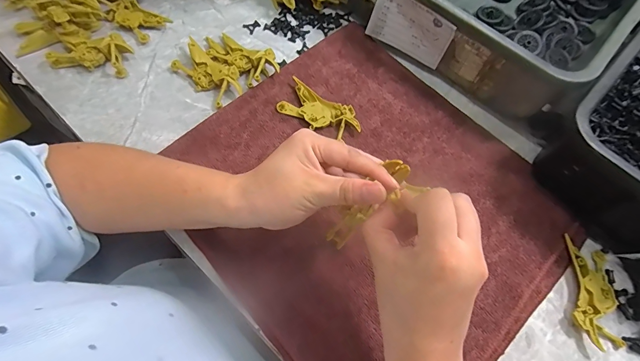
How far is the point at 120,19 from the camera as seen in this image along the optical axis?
0.467m

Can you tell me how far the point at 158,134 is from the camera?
1.333ft

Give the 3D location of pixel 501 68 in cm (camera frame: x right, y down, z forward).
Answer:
(20.8, -12.8, 39.2)

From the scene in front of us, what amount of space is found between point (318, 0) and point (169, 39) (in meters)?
0.212

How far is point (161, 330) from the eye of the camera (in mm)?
267

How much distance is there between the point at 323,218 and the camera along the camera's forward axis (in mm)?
348

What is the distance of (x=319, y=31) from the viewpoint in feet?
1.593

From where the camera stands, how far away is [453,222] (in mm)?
200

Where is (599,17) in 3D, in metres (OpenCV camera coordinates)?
(0.417, -0.242, 0.509)

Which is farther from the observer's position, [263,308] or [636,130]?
[636,130]

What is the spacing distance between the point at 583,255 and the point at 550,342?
0.099m

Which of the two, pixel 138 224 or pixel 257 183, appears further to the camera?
pixel 138 224

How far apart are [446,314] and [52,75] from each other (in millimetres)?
524

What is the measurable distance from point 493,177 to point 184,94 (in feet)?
1.268

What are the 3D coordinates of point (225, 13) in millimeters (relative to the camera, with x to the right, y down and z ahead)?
(-138, -243, 496)

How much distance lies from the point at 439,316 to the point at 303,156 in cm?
14.2

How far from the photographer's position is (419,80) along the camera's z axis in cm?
45.0

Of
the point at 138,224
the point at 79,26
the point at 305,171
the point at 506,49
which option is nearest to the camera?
the point at 305,171

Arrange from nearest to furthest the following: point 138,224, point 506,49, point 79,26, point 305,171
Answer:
point 305,171 → point 138,224 → point 506,49 → point 79,26

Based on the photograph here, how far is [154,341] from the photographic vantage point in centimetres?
25.5

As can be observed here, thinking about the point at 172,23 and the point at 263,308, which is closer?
the point at 263,308

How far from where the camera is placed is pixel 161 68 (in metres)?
0.447

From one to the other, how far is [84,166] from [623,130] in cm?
56.7
